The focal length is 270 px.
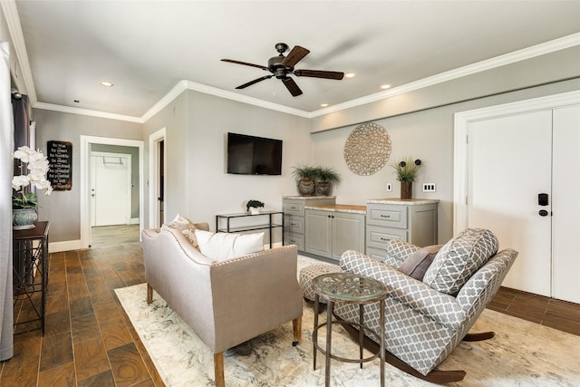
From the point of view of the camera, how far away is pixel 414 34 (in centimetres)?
254

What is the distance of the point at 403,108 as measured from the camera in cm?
386

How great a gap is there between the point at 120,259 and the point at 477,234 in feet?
15.2

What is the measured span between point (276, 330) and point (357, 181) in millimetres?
3056

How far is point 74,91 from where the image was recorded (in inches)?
158

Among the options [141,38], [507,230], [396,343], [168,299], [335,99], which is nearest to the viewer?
[396,343]

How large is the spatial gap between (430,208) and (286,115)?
2866mm

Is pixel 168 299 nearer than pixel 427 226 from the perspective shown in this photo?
Yes

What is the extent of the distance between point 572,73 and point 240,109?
153 inches

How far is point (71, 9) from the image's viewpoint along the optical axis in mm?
2191

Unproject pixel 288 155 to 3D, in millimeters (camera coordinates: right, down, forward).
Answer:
(-25, -700, 4996)

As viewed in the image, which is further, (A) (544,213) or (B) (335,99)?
(B) (335,99)

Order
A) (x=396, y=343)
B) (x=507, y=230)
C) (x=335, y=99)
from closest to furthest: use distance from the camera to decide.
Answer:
1. (x=396, y=343)
2. (x=507, y=230)
3. (x=335, y=99)

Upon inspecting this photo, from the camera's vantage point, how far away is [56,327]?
2.21m

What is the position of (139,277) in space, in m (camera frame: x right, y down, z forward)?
(-1.89, 1.06, 3.41)

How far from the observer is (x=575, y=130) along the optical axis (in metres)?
2.70

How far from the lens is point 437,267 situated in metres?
1.62

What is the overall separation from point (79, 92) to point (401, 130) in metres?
4.88

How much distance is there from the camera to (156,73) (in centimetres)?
343

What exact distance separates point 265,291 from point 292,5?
2146 mm

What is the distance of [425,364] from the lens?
157cm

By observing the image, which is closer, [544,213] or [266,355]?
[266,355]

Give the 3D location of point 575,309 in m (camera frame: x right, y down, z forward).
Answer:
(2.74, 1.11, 2.61)
